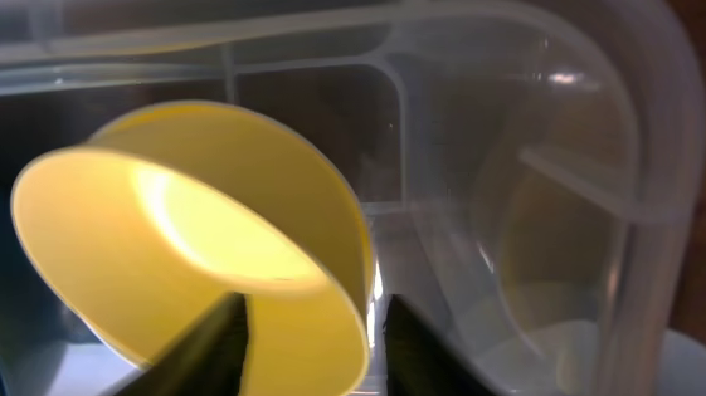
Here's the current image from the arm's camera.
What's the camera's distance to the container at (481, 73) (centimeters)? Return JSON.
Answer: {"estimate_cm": 16.9}
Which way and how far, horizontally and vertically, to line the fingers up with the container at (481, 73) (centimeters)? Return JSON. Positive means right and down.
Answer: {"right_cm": 7.0, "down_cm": -4.0}
